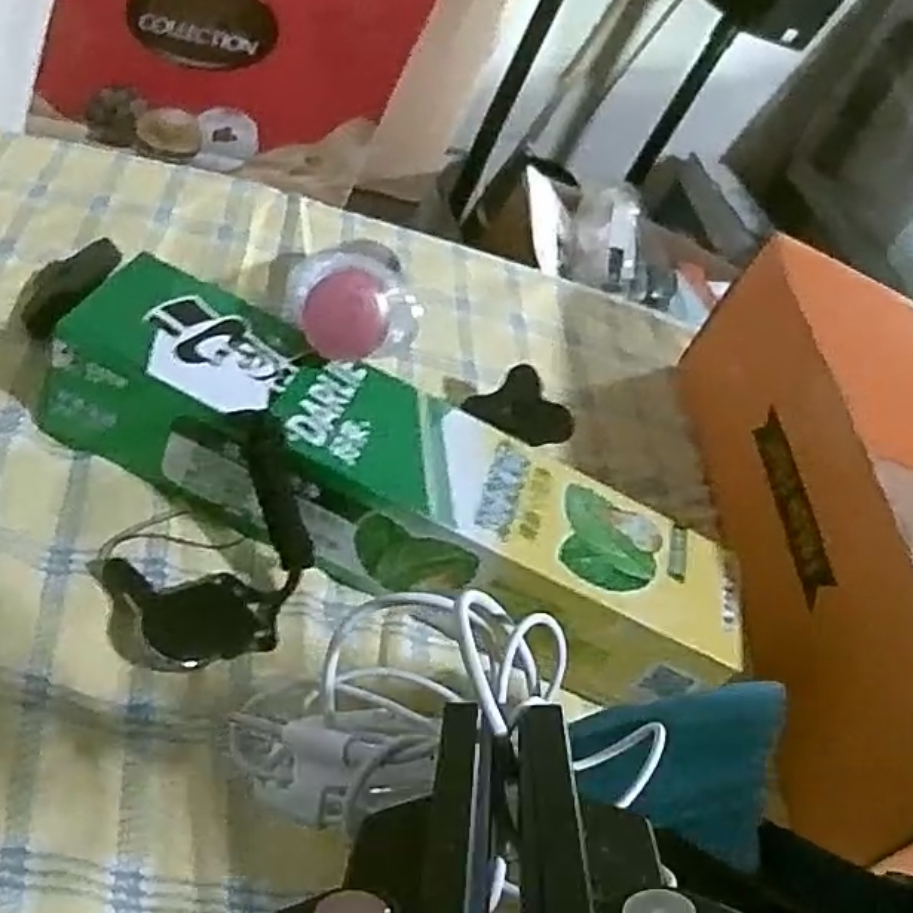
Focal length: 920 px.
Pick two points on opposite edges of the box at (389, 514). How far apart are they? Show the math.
True span ≈ 6.4 cm
Edges: (355, 584), (445, 403)
Apparent span = √((445 - 355)² + (584 - 403)²) = 202 px
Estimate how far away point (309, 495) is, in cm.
26.2
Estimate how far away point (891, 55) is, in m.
1.060
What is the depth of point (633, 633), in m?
0.272
